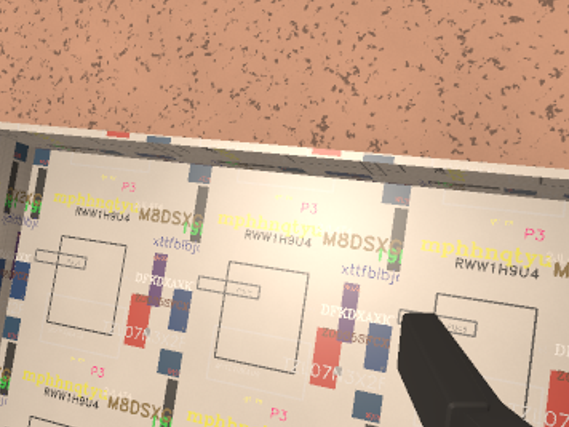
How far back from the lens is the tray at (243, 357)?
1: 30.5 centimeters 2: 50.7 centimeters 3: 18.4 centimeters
1
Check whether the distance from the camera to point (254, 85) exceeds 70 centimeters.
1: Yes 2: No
2
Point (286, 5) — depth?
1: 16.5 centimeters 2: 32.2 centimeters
2
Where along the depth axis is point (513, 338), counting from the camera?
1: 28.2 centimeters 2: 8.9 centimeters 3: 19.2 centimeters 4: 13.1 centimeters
1
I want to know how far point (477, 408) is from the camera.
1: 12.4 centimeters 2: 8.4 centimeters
1
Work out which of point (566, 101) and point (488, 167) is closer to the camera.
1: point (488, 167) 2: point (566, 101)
1
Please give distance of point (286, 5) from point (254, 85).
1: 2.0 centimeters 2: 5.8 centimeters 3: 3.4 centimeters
3
